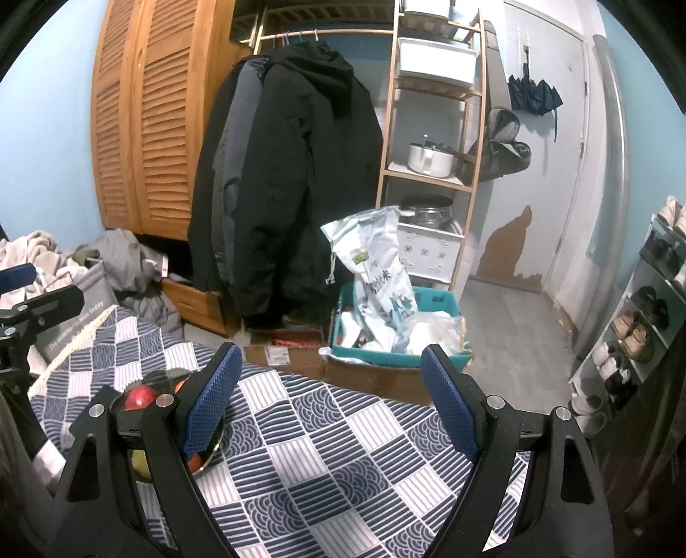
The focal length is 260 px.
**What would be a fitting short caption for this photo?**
Cluttered room with hanging coats and shelves

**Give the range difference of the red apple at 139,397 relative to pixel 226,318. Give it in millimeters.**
-649

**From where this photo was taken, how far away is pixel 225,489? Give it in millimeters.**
269

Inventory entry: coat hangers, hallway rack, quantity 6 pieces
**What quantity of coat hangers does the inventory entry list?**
6 pieces

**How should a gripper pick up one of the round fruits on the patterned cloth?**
Close on it gently around its middle so it doesn't bruise or roll away.

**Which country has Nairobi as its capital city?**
Kenya

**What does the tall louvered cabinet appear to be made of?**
It seems to be made of wood.

